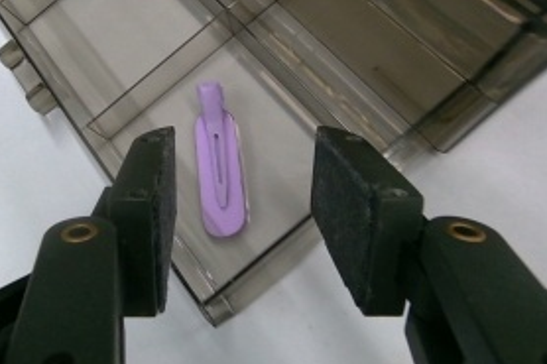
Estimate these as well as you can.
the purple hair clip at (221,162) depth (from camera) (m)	0.15
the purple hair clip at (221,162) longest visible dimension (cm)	5
